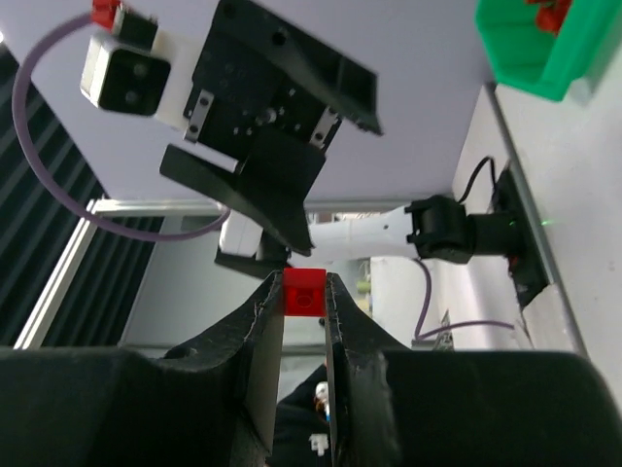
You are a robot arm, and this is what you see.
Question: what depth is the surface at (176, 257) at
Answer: 3176 millimeters

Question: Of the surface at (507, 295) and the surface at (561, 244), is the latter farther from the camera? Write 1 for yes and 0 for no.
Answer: 0

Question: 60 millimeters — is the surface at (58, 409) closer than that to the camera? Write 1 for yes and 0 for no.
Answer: 1

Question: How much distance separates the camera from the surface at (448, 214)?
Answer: 522 millimeters

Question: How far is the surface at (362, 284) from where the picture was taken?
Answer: 2843 millimeters

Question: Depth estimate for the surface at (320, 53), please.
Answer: 229 millimeters

